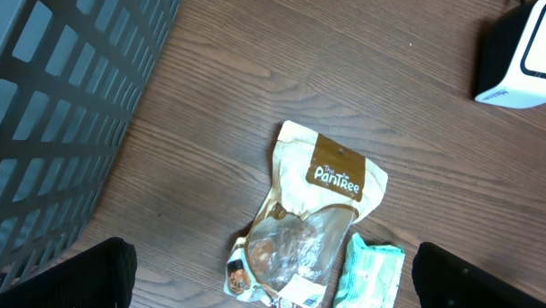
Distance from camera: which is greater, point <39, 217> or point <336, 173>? point <336, 173>
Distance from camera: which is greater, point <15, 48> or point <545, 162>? point <545, 162>
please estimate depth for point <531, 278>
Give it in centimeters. ~41.8 cm
